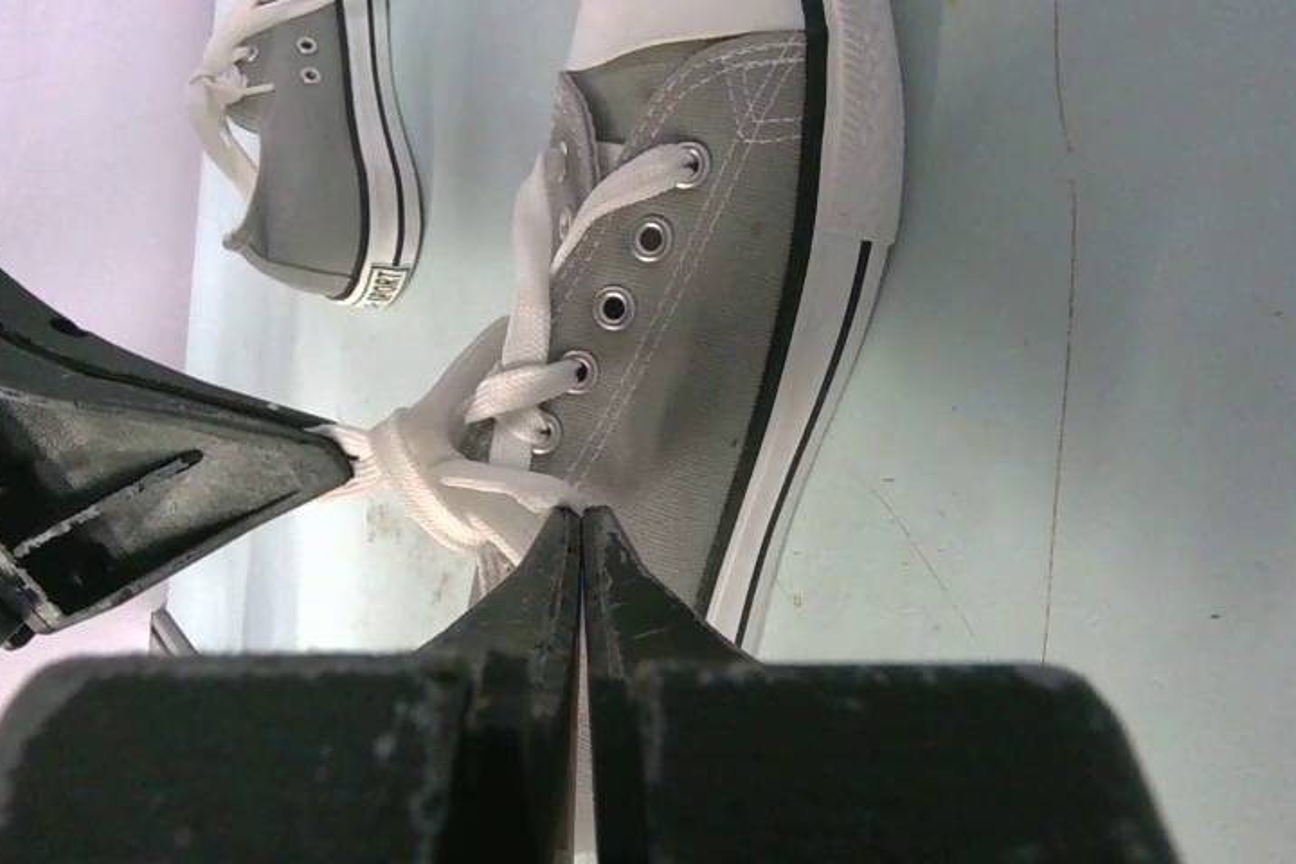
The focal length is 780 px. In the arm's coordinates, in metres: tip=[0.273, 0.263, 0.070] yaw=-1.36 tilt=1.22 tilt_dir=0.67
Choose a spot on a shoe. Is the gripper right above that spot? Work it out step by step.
Shoe: pixel (294, 76)
Spot straight below the gripper: (702, 524)
Error right in the image ≈ -0.200 m
Error up in the image ≈ 0.192 m
Image right, in the arm's axes = (cos(yaw), sin(yaw)) = (cos(-1.36), sin(-1.36)) = (0.209, -0.978)
Image up, in the arm's axes = (-sin(yaw), cos(yaw)) = (0.978, 0.209)
Move = error right × image right + error up × image up = -0.200 × (0.209, -0.978) + 0.192 × (0.978, 0.209) = (0.146, 0.236) m
New position = tip + move = (0.273, 0.263) + (0.146, 0.236) = (0.419, 0.499) m
Distance to move = √(0.146² + 0.236²) = 0.278 m
Lined up (within 0.02 m)? 0.278 ≥ 0.02, so no
